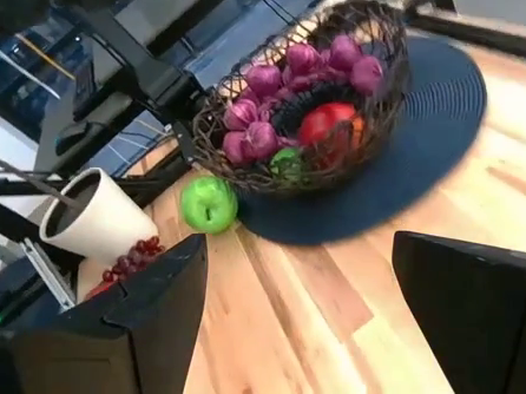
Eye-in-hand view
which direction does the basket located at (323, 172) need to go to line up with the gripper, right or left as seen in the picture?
left
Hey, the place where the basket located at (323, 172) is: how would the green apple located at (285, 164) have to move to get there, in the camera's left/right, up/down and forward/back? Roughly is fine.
right 42mm / down 9mm / forward 11mm
